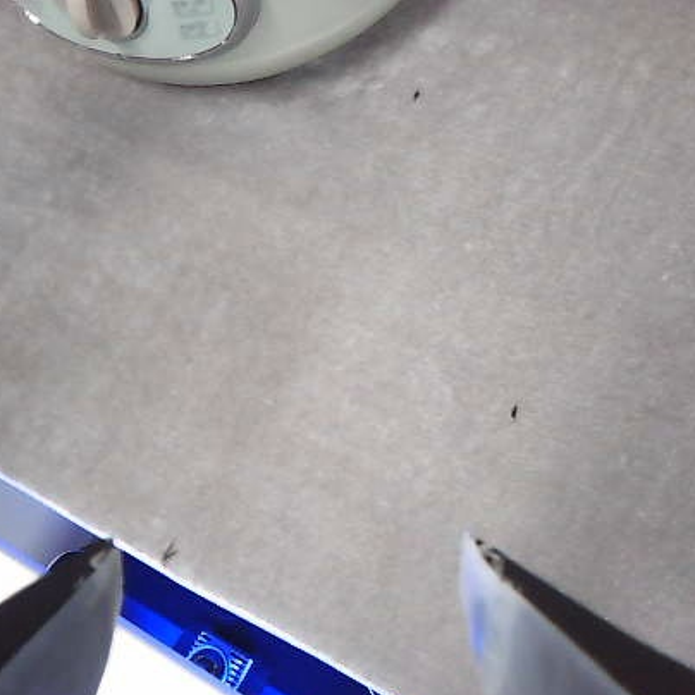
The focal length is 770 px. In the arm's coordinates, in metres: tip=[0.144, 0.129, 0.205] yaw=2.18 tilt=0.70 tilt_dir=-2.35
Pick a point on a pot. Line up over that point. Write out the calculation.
Pot: at (308, 40)
Going straight down, the gripper lands at: (372, 616)
Error right in the image ≈ -0.022 m
Error up in the image ≈ 0.250 m
Image right, in the arm's axes = (cos(yaw), sin(yaw)) = (cos(2.18), sin(2.18)) = (-0.572, 0.820)
Image up, in the arm's axes = (-sin(yaw), cos(yaw)) = (-0.820, -0.572)
Move = error right · image right + error up · image up = -0.022 · (-0.572, 0.820) + 0.250 · (-0.820, -0.572) = (-0.192, -0.161) m
New position = tip + move = (0.144, 0.129) + (-0.192, -0.161) = (-0.048, -0.032) m
Length of the move = √((-0.192)² + (-0.161)²) = 0.251 m
Lined up already (within 0.02 m)? 0.251 ≥ 0.02, so no
